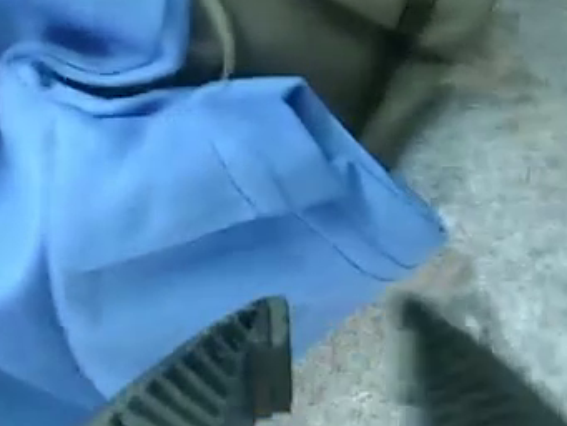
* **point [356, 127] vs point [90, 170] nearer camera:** point [90, 170]
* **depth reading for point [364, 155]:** 0.149 metres
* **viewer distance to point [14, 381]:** 0.174 metres
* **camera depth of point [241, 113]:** 0.141 metres
